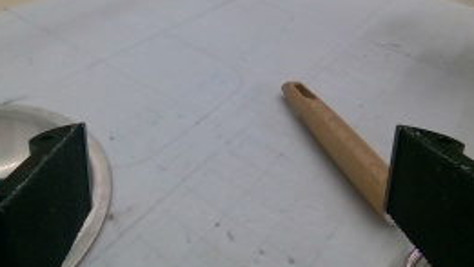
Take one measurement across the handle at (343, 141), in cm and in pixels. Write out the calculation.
Actual span ≈ 2.0 cm
Edges: (328, 155), (354, 132)
Span in the image = √((354 - 328)² + (155 - 132)²) = 35 px
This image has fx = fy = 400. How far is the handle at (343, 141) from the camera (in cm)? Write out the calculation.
Depth = focal length × actual span / span in the image = 400 × 2.0 / 35 = 22.9 cm
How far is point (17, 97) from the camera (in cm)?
26.2
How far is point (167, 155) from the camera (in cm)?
23.3
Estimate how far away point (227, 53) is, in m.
0.332
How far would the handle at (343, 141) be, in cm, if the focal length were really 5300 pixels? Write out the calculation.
Depth = focal length × actual span / span in the image = 5300 × 2.0 / 35 = 302.9 cm
